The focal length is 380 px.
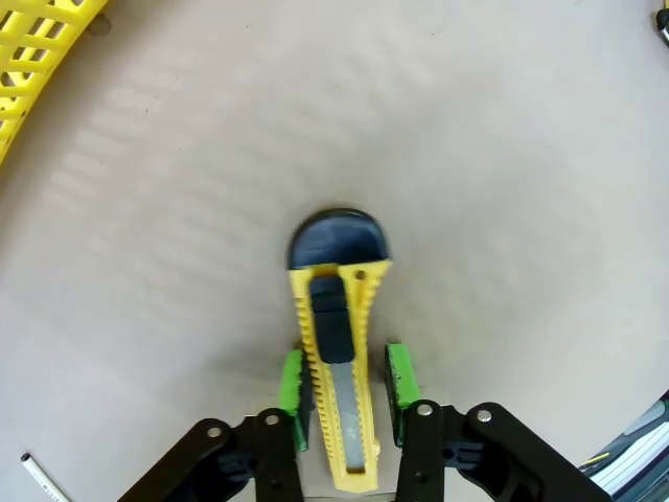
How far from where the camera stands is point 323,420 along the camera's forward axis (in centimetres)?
14.4

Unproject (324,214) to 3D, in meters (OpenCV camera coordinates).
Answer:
(-0.003, -0.014, 0.136)

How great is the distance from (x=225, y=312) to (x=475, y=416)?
0.104 metres

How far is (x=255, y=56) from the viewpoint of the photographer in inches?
4.85

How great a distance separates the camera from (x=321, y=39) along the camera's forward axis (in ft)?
0.398

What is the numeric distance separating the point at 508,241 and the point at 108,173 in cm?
16.6

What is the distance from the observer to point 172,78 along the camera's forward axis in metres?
0.125

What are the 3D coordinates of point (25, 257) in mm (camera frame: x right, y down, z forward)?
(-156, 2, 147)

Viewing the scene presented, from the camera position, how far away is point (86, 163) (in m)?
0.134

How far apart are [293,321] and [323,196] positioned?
0.052 meters

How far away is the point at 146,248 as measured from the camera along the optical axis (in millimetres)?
144

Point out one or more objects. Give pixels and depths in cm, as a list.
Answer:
- utility knife (333, 313): 12.8 cm

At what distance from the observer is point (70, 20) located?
9.2 cm

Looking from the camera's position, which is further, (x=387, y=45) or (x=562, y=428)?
(x=562, y=428)

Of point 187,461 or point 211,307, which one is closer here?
point 187,461

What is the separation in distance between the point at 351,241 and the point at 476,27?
0.095 metres

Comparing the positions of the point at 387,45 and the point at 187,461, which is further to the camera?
the point at 387,45

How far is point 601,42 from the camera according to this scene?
0.377 feet
